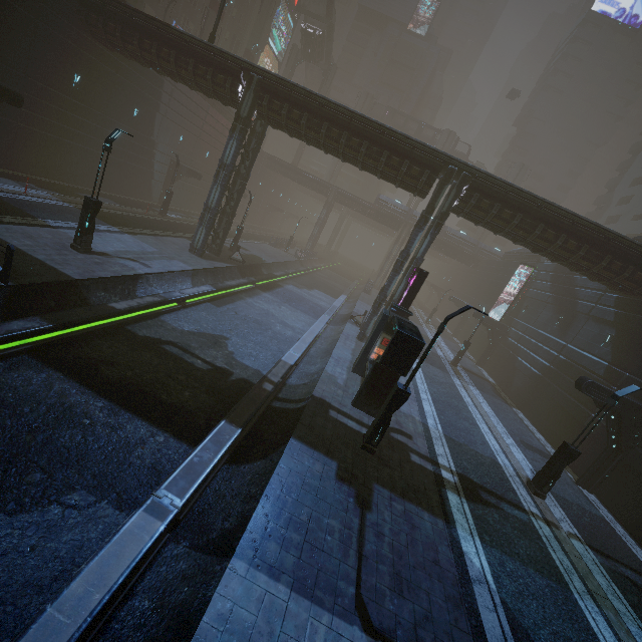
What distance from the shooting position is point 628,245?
17.9 m

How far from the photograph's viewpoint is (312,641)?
5.16 metres

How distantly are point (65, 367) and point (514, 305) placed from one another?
37160 millimetres

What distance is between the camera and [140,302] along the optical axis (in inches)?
540

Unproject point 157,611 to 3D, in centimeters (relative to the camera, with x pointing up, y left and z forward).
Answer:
(-479, 269, 529)

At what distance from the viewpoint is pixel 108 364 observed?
10477 mm

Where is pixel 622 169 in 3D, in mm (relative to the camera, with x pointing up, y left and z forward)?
(25373, -50328, 53594)

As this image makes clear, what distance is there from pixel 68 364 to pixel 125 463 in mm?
4160

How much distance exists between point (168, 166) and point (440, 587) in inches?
1592

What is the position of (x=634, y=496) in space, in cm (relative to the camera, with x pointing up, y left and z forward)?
(-779, -1395, 1429)

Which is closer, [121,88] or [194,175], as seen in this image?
[121,88]

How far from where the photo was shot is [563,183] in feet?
225

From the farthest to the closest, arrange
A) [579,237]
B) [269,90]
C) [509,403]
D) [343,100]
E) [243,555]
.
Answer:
[343,100] > [509,403] > [269,90] > [579,237] > [243,555]

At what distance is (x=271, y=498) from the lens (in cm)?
727

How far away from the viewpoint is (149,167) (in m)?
32.2

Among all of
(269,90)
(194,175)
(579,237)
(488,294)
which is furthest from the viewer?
(488,294)

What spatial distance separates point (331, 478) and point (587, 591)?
8220mm

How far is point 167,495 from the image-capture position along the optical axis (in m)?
6.64

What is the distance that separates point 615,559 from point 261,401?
13.8 m

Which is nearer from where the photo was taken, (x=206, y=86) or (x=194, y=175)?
(x=206, y=86)

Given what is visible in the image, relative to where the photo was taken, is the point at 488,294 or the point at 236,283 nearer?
the point at 236,283

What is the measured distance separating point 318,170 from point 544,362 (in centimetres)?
6898

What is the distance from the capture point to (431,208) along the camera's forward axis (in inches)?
766
